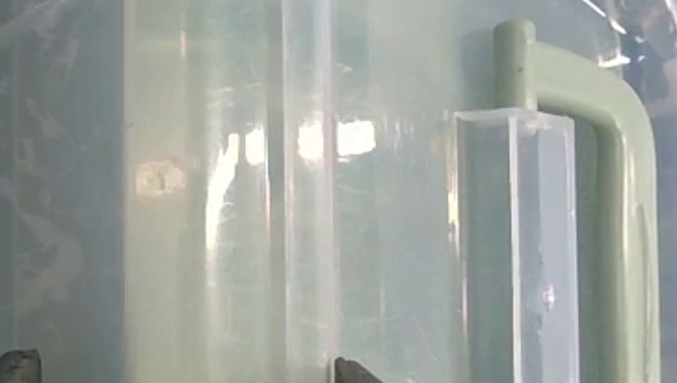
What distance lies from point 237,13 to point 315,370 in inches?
2.64

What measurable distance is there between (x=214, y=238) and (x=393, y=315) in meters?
0.049

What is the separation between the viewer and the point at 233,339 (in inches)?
5.51

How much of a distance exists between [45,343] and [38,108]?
1.73 inches

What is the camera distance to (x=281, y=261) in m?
0.148

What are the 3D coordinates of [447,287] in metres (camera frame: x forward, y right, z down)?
(0.184, 0.023, 0.022)

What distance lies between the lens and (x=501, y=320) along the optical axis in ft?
0.612

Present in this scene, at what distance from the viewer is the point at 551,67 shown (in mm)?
201

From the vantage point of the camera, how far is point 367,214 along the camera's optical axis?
0.170m

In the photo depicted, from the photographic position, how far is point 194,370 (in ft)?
0.444

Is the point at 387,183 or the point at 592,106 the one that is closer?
the point at 387,183

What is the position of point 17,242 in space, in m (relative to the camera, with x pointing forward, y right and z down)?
(0.148, -0.062, 0.009)

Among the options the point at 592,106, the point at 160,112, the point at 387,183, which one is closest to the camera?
the point at 160,112

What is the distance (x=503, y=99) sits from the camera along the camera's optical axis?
0.195 meters

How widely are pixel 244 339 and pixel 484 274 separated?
6.8 centimetres

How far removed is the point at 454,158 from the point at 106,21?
0.283 feet

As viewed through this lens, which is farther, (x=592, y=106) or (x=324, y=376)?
(x=592, y=106)

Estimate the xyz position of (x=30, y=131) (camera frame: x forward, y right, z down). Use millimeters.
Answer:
(147, -58, -12)

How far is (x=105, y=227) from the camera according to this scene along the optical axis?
0.135 metres

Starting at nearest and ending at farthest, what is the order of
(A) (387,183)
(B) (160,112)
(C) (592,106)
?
1. (B) (160,112)
2. (A) (387,183)
3. (C) (592,106)

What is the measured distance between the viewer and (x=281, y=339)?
146mm
